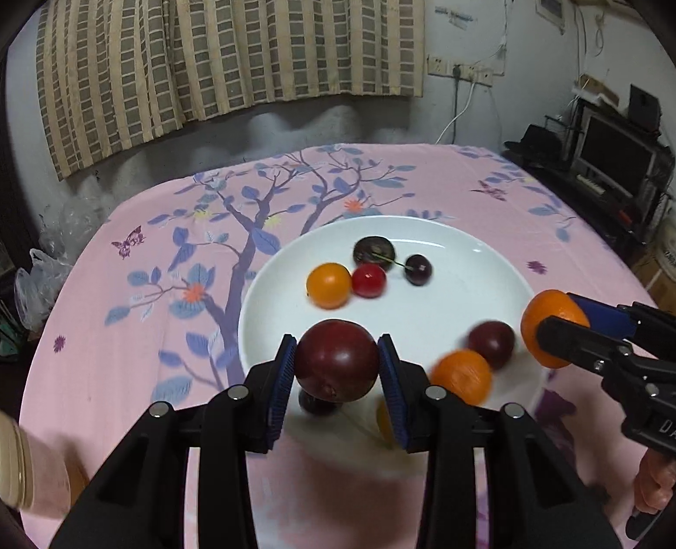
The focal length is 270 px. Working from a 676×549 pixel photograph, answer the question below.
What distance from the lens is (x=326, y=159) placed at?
1.497ft

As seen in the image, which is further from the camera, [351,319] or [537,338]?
[351,319]

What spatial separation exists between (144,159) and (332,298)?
98.4 centimetres

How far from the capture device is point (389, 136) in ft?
3.059

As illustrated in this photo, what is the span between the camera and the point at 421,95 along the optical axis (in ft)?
2.335

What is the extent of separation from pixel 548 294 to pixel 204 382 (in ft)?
0.814

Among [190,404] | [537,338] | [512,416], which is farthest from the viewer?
[190,404]

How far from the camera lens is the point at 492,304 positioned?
22.7cm

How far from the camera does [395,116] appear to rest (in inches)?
34.64

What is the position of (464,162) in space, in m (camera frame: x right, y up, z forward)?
(0.268, 0.238, 0.489)

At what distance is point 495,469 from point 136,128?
970 millimetres

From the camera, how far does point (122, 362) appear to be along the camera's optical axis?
0.619 feet

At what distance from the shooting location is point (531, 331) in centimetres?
11.0

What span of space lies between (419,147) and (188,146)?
2.539 feet

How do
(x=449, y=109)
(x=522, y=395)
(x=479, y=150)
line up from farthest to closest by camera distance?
(x=449, y=109), (x=479, y=150), (x=522, y=395)

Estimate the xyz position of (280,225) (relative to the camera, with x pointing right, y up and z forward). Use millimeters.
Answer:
(-72, 61, 329)

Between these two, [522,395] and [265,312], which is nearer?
[522,395]

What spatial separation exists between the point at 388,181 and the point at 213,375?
1.232 feet

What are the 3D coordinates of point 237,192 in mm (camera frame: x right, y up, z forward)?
(-164, 133, 401)

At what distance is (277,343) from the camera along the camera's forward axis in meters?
0.206

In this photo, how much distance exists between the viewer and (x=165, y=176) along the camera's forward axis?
81.0 centimetres

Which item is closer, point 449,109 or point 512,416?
point 512,416

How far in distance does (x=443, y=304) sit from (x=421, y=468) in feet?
0.502
